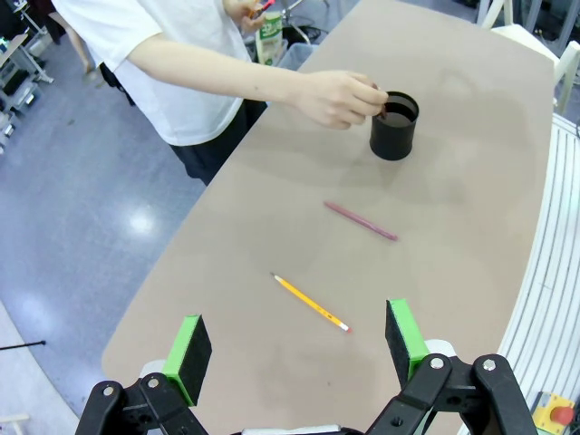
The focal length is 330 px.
**I'd like the distance from the camera to the spot at pixel (79, 125). Report lengths in meters. Roughly is fine.**
2.33

**Could you tell me how far apart the spot at pixel (276, 411) and the spot at pixel (79, 125) really are (meters)? Roughly is fine.**
2.84

**ok so the spot at pixel (273, 21) and the spot at pixel (543, 188), which one is further away from the camera in this shot**
spot at pixel (273, 21)

**distance camera the spot at pixel (362, 68)
Report lengths in meters. Roughly is fine.**
0.70

**Find the distance between the spot at pixel (49, 353) and the camera. Report lengths in meters. Roughly is fine.**
1.58

**Could you check which is nearer to the camera, the spot at pixel (440, 408) or the spot at pixel (276, 411)?**
spot at pixel (440, 408)

